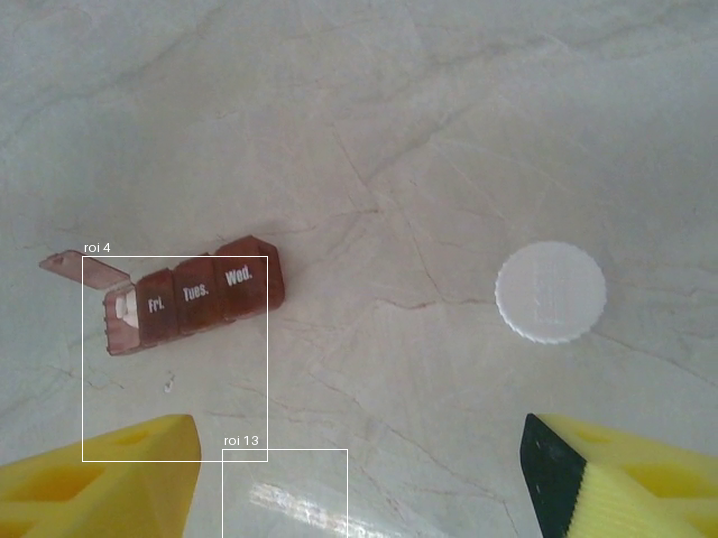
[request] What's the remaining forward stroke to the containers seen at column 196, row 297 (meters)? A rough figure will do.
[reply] 0.13 metres
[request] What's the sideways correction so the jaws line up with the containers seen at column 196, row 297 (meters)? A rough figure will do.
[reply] 0.09 metres left
